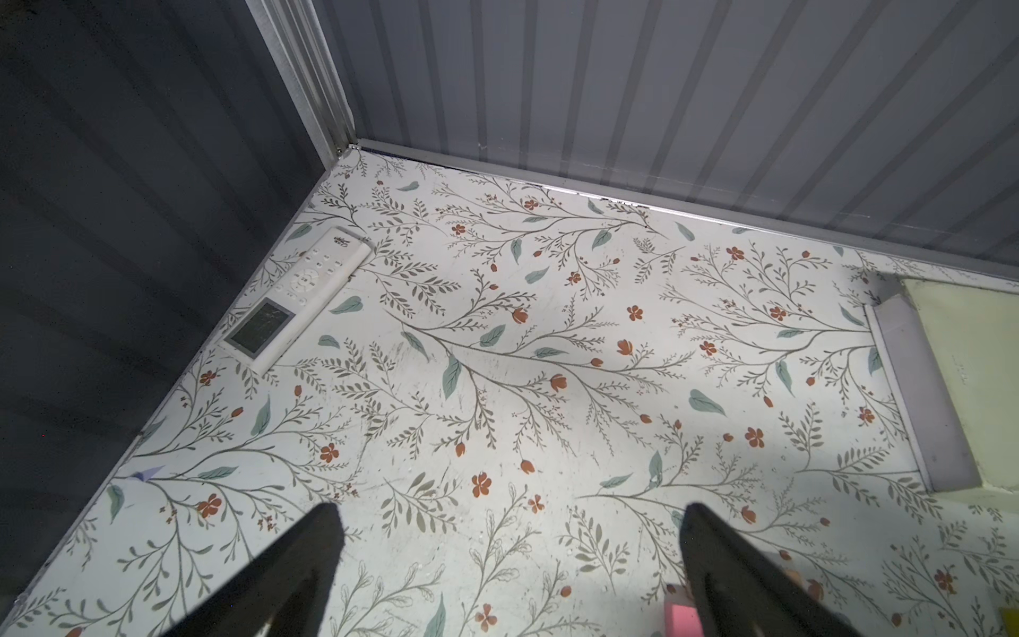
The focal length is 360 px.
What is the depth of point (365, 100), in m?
0.48
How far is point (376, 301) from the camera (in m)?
0.36
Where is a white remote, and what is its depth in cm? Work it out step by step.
Position in the image: (305, 288)
Endpoints: (278, 280), (316, 316)
Apparent size = √((316 − 278)² + (316 − 280)²) = 52 px
True size ≈ 5.3 cm
Distance from the camera = focal length × true size ÷ apparent size = 360 × 5.3 ÷ 52 = 36.7 cm
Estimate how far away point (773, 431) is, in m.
0.31
